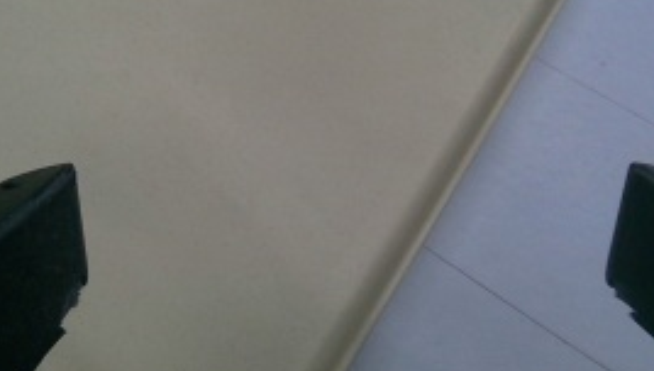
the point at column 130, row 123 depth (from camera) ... 0.196 metres
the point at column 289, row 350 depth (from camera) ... 0.179 metres
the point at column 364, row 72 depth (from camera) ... 0.211 metres
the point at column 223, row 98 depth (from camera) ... 0.203 metres
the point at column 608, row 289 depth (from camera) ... 0.195 metres
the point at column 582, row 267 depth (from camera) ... 0.197 metres
